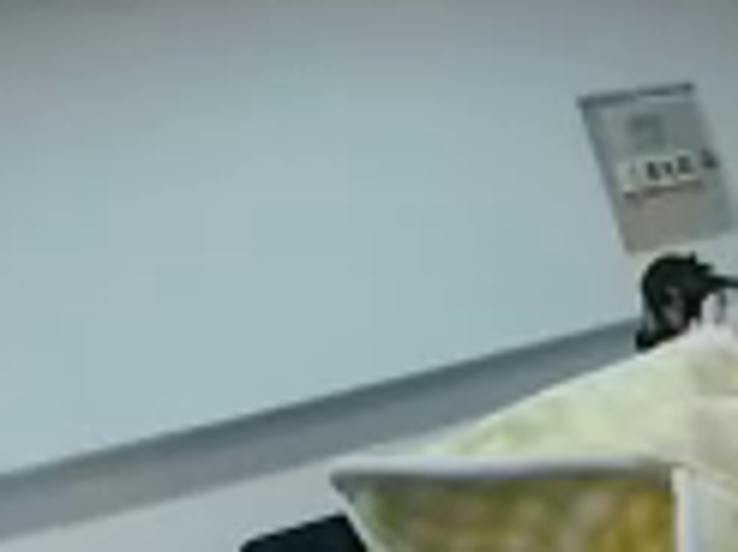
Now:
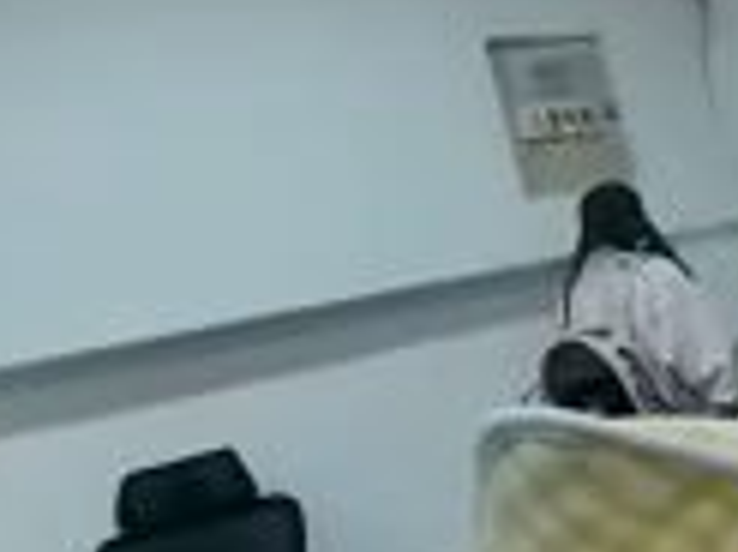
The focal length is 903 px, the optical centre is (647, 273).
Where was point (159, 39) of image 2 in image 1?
[260, 123]
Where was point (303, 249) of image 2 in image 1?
[408, 317]
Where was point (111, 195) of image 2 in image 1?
[221, 275]
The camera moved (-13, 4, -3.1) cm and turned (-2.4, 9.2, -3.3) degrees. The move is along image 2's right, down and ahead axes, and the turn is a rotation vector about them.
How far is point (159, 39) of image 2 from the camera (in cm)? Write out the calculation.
In image 1: (260, 123)
Lens distortion: too large to triangulate
Estimated depth ≈ 235.7 cm
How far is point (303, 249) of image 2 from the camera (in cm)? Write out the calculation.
In image 1: (408, 317)
Lens distortion: too large to triangulate
Estimated depth ≈ 247.3 cm
